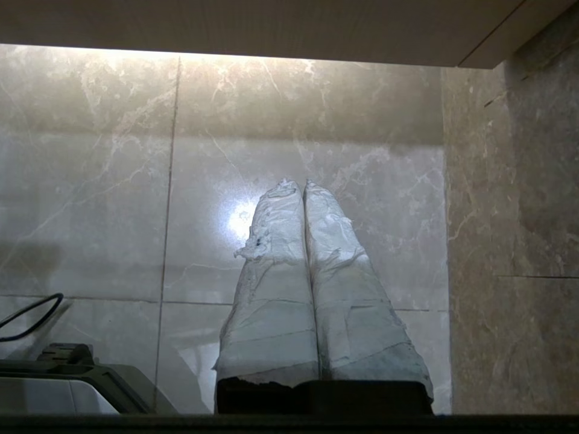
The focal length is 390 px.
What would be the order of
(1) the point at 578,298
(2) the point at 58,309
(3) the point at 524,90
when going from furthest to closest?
(2) the point at 58,309
(3) the point at 524,90
(1) the point at 578,298

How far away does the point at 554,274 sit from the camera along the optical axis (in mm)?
534

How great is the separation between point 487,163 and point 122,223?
2.282ft

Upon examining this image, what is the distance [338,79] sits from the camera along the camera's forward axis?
2.815ft

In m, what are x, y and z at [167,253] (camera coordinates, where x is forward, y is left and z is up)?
(0.768, 0.248, -0.074)

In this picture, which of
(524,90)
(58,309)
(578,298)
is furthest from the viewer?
(58,309)

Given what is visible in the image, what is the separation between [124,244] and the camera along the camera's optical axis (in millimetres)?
762

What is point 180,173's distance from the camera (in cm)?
79.4

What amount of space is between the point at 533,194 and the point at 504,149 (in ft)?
0.34

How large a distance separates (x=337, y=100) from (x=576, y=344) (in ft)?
1.97

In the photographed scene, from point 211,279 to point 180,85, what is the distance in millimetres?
420

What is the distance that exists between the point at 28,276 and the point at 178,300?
0.30 meters

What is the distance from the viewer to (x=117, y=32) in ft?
1.83

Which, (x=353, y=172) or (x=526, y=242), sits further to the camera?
(x=353, y=172)

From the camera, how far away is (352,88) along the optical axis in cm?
85.8

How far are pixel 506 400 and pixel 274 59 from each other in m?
0.77

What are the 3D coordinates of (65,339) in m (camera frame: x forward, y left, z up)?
(0.724, 0.437, -0.239)

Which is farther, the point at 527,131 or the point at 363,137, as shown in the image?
the point at 363,137

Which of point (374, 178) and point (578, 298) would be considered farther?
point (374, 178)

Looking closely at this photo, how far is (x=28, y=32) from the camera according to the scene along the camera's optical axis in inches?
21.82

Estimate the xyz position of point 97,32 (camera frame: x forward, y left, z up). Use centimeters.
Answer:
(55.8, 28.7, 27.6)

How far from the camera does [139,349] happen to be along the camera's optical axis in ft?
2.41

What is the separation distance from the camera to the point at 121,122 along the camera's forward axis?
798mm
